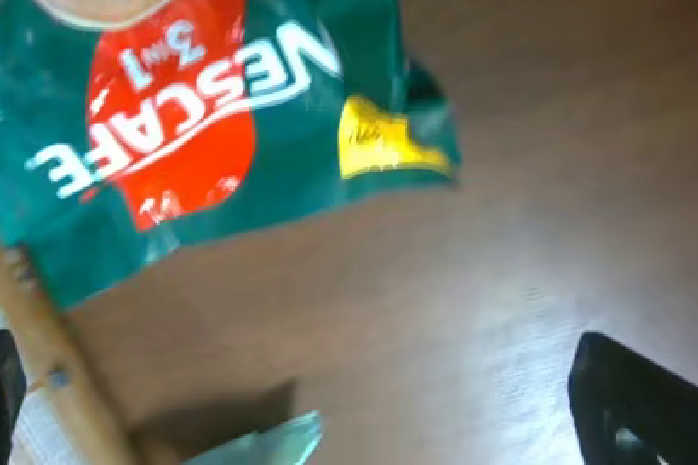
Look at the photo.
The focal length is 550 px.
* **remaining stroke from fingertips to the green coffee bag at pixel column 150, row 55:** 126 millimetres
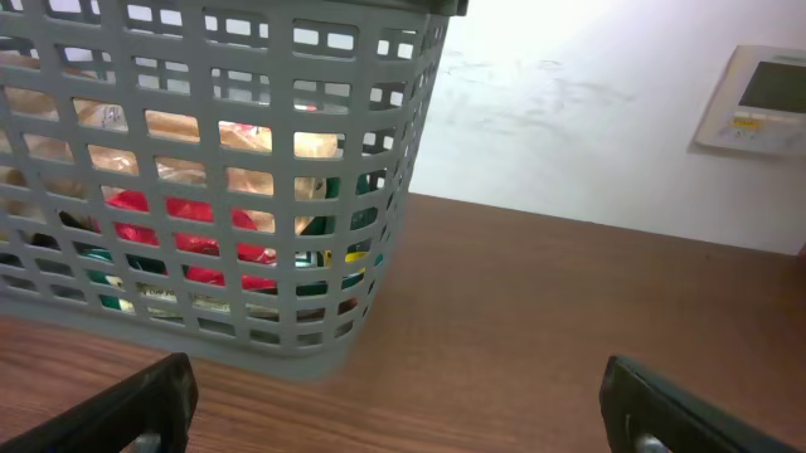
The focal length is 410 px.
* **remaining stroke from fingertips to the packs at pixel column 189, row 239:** 140 millimetres
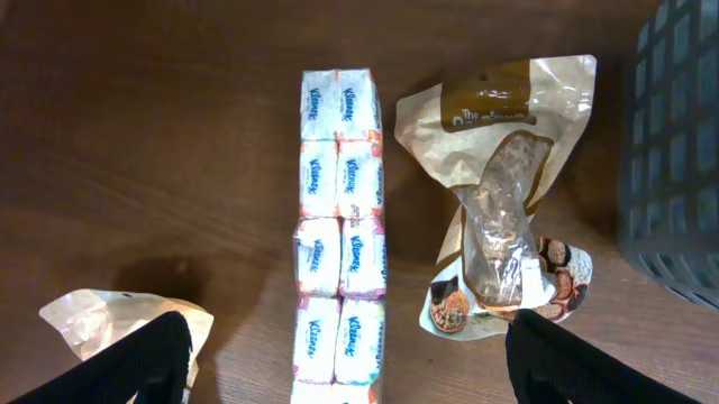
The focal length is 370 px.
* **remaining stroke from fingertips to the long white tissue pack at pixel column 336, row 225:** 148 millimetres
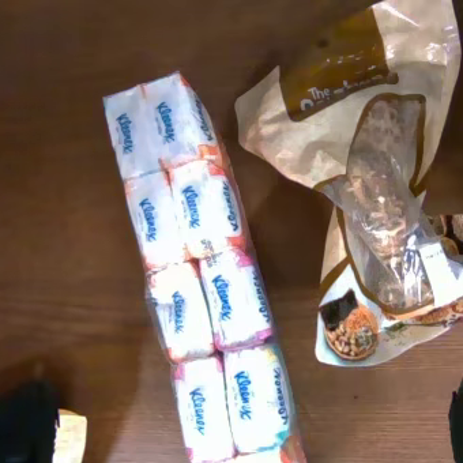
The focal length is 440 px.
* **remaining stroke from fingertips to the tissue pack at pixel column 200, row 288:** 141 millimetres
